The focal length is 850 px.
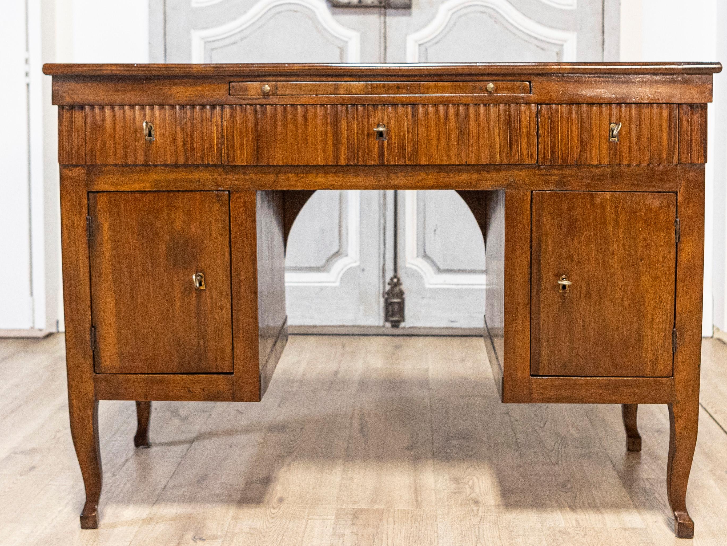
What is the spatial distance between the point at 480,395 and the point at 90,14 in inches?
84.3

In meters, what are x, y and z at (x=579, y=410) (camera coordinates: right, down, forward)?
(0.61, 0.39, 2.41)

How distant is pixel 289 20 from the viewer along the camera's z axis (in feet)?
10.9

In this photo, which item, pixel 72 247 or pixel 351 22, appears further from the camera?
pixel 351 22

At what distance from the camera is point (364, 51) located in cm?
335

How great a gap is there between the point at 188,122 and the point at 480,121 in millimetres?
547

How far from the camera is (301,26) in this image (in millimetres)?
3336

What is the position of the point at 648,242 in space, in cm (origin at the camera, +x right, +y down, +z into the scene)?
(53, -6, 158)

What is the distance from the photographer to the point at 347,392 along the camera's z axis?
2624 mm

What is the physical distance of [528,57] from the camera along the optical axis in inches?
131

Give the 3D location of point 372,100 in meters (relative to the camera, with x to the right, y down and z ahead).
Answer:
(0.02, -0.32, 1.58)

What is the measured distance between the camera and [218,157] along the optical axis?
1.60 meters

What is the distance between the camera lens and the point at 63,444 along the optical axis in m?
2.14

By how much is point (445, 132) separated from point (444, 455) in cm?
86

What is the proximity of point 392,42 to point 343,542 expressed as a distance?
2244mm

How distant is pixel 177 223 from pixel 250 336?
26 cm

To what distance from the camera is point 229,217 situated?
1.61 metres

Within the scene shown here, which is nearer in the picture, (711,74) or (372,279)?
(711,74)

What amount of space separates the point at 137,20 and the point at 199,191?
202cm

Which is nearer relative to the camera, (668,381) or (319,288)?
(668,381)

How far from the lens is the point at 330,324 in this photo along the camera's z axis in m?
3.46
